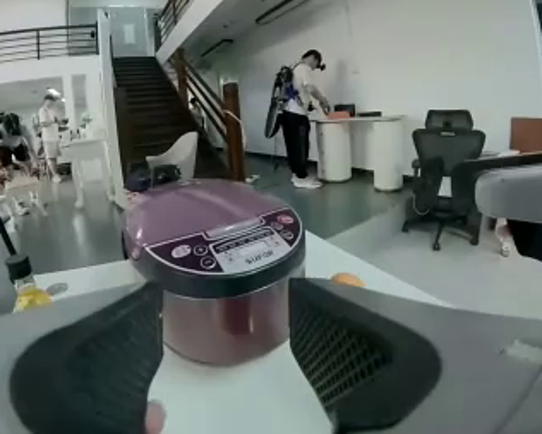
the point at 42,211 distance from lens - 2.29 meters
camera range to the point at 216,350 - 0.31 meters
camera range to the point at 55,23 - 3.14 meters
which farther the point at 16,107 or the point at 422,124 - the point at 16,107
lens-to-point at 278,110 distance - 2.69 meters
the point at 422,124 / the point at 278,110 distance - 1.52 meters
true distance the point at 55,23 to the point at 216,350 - 6.51 meters
